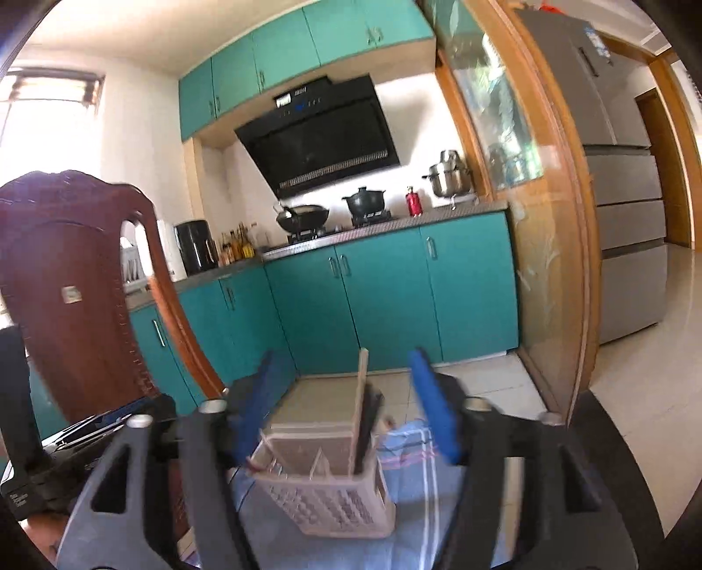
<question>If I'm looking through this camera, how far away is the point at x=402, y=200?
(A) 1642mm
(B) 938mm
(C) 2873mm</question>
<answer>(A) 1642mm</answer>
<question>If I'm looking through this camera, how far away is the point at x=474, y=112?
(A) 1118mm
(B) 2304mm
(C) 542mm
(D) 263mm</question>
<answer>(A) 1118mm</answer>
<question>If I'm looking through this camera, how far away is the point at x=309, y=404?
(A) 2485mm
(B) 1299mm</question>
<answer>(B) 1299mm</answer>
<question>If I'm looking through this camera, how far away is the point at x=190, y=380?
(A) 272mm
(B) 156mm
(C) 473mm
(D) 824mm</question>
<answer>(D) 824mm</answer>
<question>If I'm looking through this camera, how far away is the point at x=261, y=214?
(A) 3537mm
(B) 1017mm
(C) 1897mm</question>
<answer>(C) 1897mm</answer>
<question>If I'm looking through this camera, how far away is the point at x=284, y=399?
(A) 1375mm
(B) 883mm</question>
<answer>(A) 1375mm</answer>
